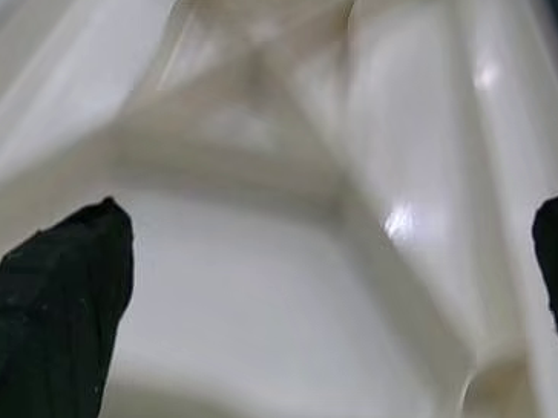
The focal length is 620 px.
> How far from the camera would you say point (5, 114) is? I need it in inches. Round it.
It's 9 inches away.
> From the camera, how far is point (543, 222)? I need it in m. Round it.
Estimated at 0.10 metres.
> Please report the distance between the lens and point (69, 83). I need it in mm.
I'd estimate 252 millimetres.
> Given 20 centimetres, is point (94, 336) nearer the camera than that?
Yes.
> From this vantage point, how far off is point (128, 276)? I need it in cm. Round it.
11 centimetres, roughly.
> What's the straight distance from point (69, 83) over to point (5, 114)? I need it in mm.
30 millimetres or so.
